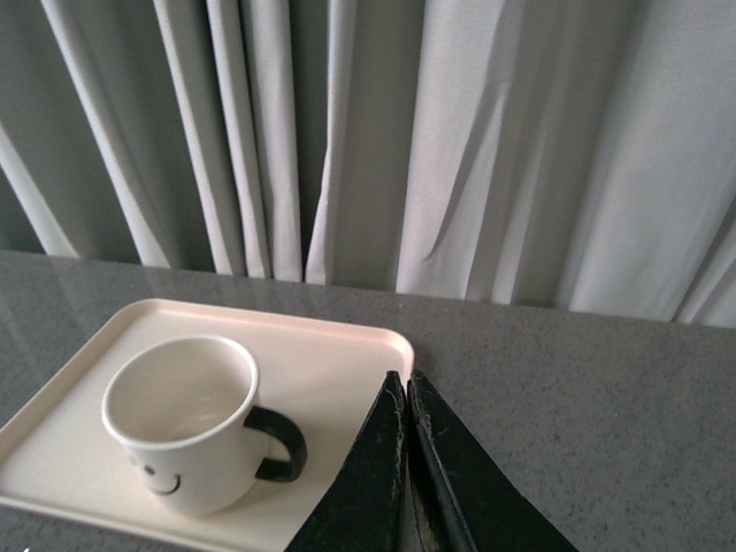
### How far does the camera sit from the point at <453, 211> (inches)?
I'd estimate 16.9 inches.

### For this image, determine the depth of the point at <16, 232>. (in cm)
It's about 59.9 centimetres away.

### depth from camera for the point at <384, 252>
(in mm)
514 millimetres, roughly.

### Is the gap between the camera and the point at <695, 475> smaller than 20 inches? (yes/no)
Yes

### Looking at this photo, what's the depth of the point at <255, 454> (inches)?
Approximately 11.6 inches.

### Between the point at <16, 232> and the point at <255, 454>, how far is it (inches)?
I get 20.7 inches.

